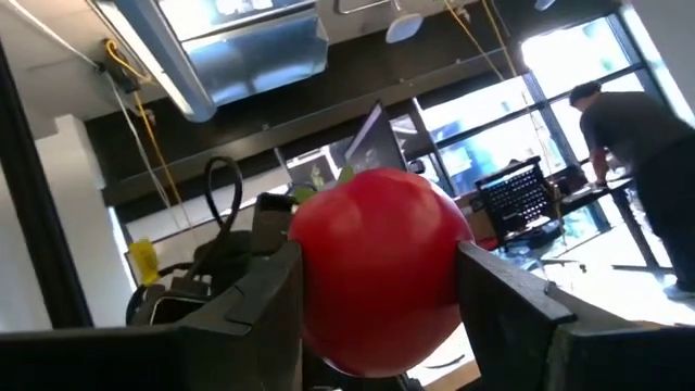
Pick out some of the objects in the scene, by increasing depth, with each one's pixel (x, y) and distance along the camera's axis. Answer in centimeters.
1. black computer monitor: [376, 146], 112.1 cm
2. black mesh office chair: [519, 202], 234.3 cm
3. metal ventilation duct: [206, 54], 245.7 cm
4. black desk: [617, 189], 252.2 cm
5. black computer monitor: [317, 171], 373.3 cm

